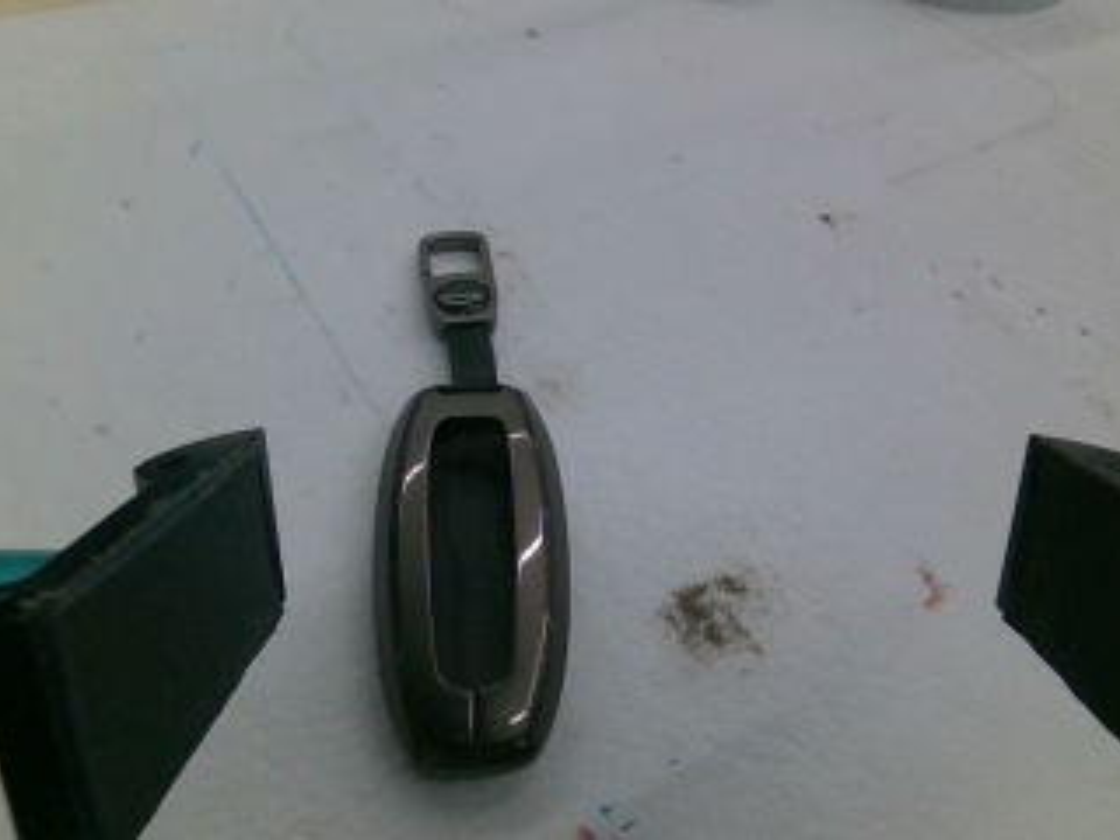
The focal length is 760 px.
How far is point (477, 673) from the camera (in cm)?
14.4
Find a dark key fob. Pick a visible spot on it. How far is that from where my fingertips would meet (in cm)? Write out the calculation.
Where the fingertips would meet: at (632, 463), depth ≈ 11.2 cm
Dark key fob: at (474, 540), depth ≈ 16.3 cm
Ahead = object depth - fingertip depth = 16.3 - 11.2 = 5.1 cm
Right of the fingertips ≈ -2.9 cm
Down from the fingertips ≈ 2.0 cm
Total distance = sqrt(ahead^2 + right^2 + down^2) = sqrt(5.1^2 + (-2.9)^2 + 2.0^2) = 6.2 cm
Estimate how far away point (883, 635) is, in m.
0.17
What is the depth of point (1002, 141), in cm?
31.8
